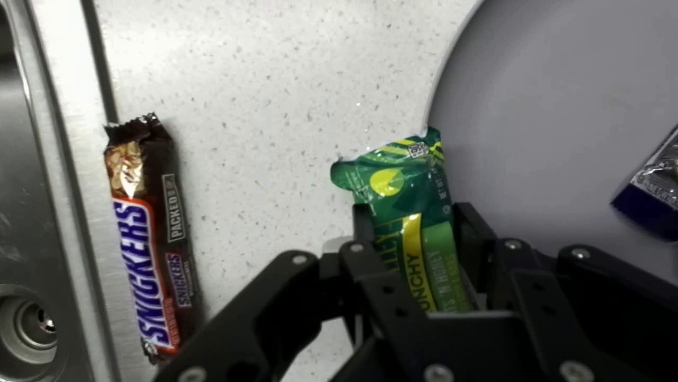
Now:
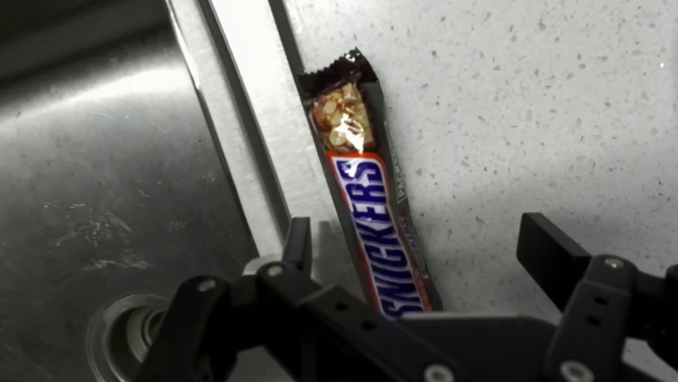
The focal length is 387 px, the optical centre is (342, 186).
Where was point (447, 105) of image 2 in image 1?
[231, 168]
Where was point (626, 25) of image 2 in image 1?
[373, 128]
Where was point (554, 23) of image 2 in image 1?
[319, 117]
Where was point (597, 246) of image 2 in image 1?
hidden
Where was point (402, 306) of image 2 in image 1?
[151, 327]
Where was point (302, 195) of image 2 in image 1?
[102, 222]
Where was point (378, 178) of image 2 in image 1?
[142, 220]
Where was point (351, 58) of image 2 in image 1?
[144, 120]
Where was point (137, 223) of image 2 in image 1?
[16, 218]
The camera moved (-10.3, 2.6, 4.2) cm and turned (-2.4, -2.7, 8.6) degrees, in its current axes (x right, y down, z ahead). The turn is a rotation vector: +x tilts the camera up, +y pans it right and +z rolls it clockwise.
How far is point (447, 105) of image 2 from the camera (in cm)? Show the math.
In image 1: (231, 168)
Lens distortion: small
Corrected for the turn = (231, 168) rotated by (2.4, 2.7, -8.6) degrees = (248, 167)
Parallax in x = 248 - 447 = -199 px
Pixels from centre = 248 - 342 = -94 px
Depth = (focal length * move right - pixels from centre * move ahead) / parallax = (387 * (-10.3) - (-94) * 4.2) / (-199) = (-3986.1 - (-394.8)) / (-199) = -3591.3 / (-199) = 18.0 cm
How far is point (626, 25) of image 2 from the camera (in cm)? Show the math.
In image 1: (373, 128)
Lens distortion: small
Corrected for the turn = (373, 128) rotated by (2.4, 2.7, -8.6) degrees = (381, 106)
Parallax in x = 381 - 626 = -245 px
Pixels from centre = 381 - 342 = 39 px
Depth = (focal length * move right - pixels from centre * move ahead) / parallax = (387 * (-10.3) - 39 * 4.2) / (-245) = (-3986.1 - 163.8) / (-245) = -4149.9 / (-245) = 16.9 cm
